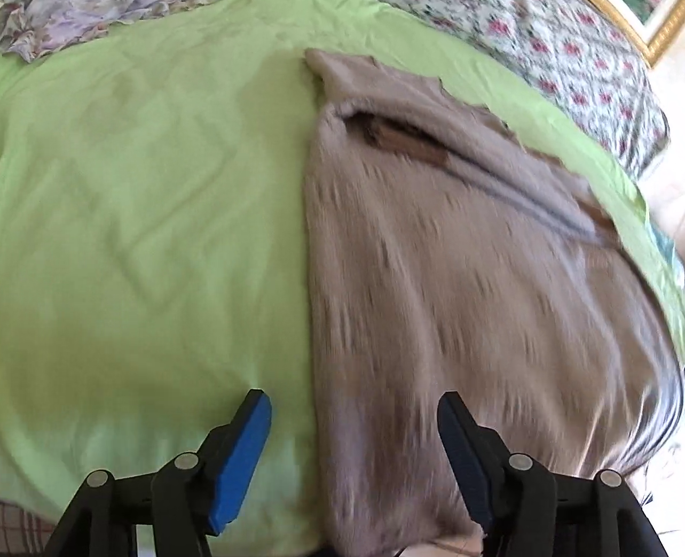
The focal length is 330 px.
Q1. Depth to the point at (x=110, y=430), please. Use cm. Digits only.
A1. 10.0

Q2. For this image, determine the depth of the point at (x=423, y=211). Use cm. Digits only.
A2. 22.2

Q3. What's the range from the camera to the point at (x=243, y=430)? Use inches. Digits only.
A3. 3.5

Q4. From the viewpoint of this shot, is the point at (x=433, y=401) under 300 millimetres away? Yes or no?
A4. yes

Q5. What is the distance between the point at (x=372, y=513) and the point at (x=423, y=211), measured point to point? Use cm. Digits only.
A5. 18.7

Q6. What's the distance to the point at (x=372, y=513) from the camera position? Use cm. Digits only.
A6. 11.9

